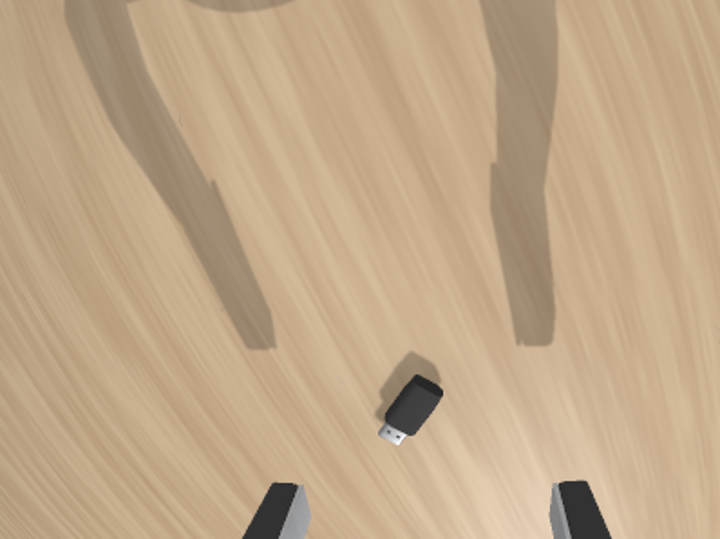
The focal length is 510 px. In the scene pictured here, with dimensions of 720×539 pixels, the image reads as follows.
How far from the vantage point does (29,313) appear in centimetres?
17.4

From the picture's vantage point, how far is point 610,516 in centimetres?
16.1

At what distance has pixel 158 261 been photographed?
0.509 ft

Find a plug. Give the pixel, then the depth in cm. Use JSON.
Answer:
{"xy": [411, 409], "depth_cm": 14.9}

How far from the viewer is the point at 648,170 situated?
0.120 m

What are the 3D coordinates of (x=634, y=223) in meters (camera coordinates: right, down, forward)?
(0.074, -0.014, 0.126)

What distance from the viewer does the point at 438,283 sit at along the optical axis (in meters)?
0.142

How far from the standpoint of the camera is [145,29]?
0.131m

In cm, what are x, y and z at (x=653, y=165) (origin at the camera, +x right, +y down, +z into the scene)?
(7.7, -3.0, 11.9)

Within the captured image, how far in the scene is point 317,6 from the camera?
0.401 feet

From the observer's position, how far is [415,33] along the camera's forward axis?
0.121 m
